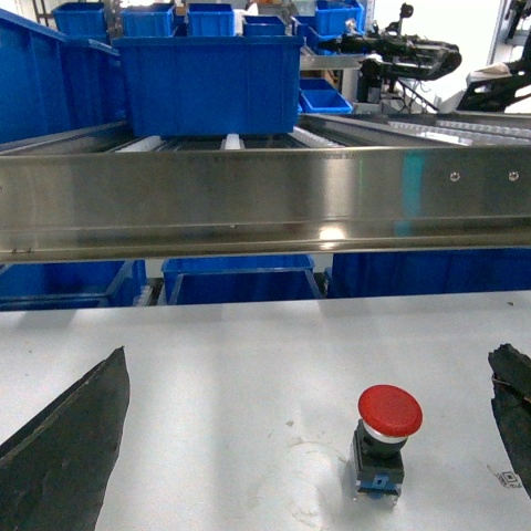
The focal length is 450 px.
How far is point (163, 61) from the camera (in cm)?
77.9
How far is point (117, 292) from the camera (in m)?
1.033
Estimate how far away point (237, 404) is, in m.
0.366
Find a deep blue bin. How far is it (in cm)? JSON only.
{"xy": [294, 281], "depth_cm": 112.8}
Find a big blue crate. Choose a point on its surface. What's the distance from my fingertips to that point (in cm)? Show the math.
Where the fingertips would meet: pixel (304, 378), depth: about 10.0 cm
Big blue crate: pixel (191, 85), depth: about 80.0 cm
Ahead = object depth - fingertip depth = 80.0 - 10.0 = 70.0 cm
Right of the fingertips: about -13.9 cm
Down from the fingertips: about -36.5 cm
Distance = sqrt(ahead^2 + right^2 + down^2) = sqrt(70.0^2 + (-13.9)^2 + (-36.5)^2) = 80.2 cm
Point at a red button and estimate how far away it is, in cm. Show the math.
Pixel: (391, 409)
Edges: (358, 410), (420, 410)
Size in pixels = 420 - 358 = 62 px
Real size: about 3.7 cm
Distance from the camera = focal length * real size / size in pixels = 450 * 3.7 / 62 = 26.9 cm
